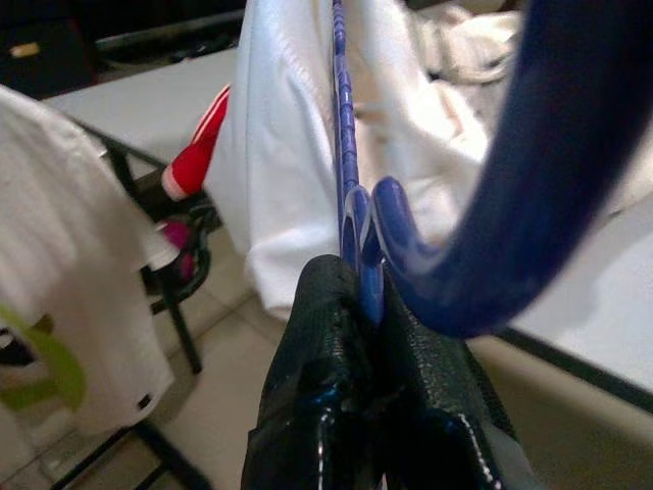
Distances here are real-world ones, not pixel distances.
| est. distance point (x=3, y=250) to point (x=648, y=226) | 66.6cm. |
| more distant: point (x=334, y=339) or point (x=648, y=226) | Point (x=648, y=226). |
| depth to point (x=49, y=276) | 54.5cm. |
